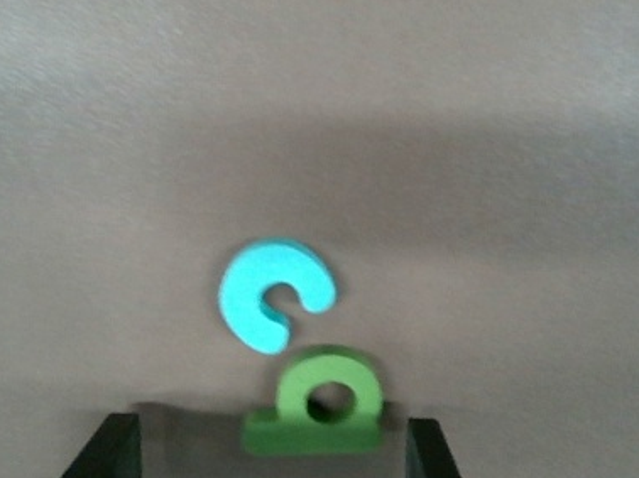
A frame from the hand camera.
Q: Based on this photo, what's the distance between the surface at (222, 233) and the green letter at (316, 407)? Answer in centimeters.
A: 4.8 cm
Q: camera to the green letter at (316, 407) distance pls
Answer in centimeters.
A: 16.0 cm
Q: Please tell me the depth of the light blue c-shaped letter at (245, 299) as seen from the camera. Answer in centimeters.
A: 14.8 cm
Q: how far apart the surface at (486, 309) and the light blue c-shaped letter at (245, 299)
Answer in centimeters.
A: 5.6 cm
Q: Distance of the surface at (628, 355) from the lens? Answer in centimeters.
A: 15.8 cm
